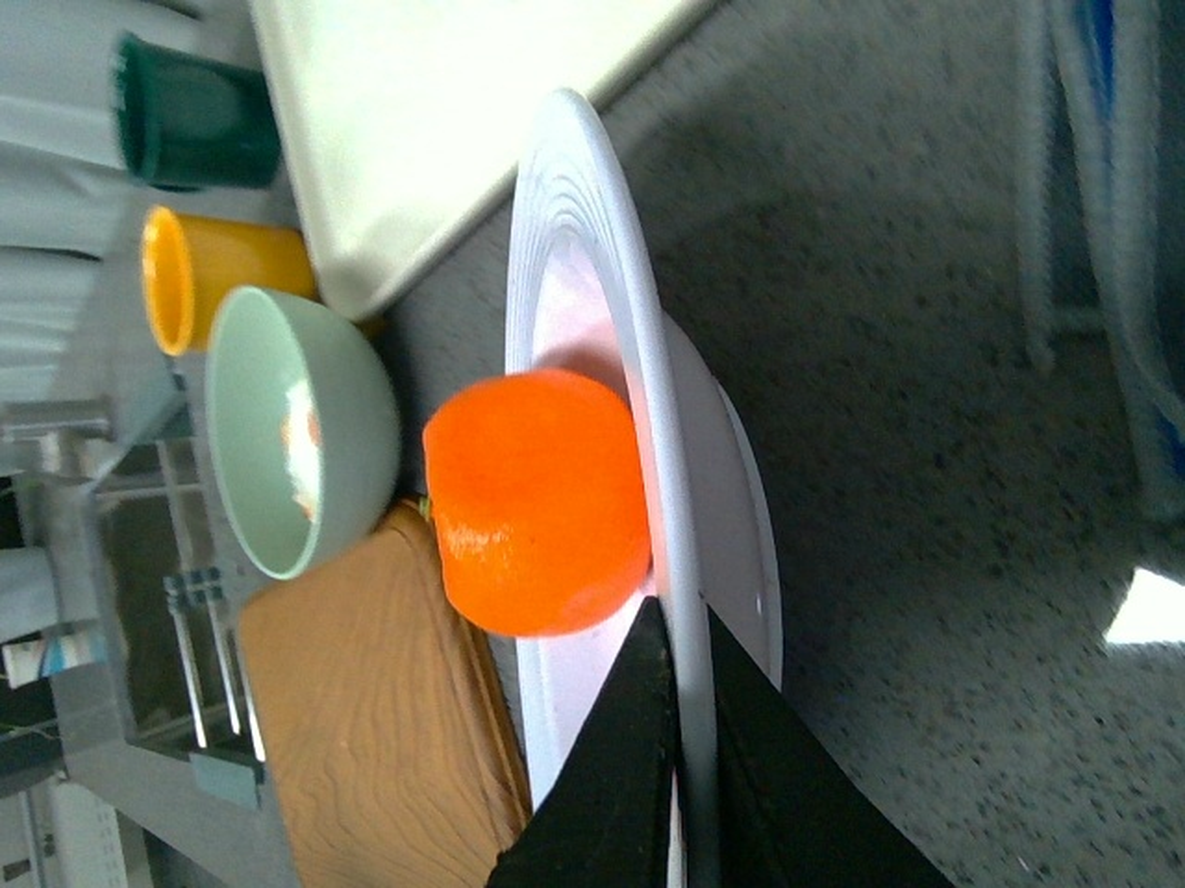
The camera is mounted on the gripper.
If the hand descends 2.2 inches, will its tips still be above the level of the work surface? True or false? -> true
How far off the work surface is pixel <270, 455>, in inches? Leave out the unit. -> 1.1
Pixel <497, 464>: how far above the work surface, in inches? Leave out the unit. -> 3.2
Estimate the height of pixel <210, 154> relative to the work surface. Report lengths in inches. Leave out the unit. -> 1.3
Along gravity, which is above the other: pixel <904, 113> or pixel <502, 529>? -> pixel <502, 529>
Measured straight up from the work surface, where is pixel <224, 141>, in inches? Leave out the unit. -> 1.1
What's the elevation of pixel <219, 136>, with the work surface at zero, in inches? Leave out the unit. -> 1.2
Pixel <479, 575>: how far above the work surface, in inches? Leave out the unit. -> 3.4
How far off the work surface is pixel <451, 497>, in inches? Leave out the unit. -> 3.4
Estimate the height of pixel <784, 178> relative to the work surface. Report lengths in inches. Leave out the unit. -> 0.0
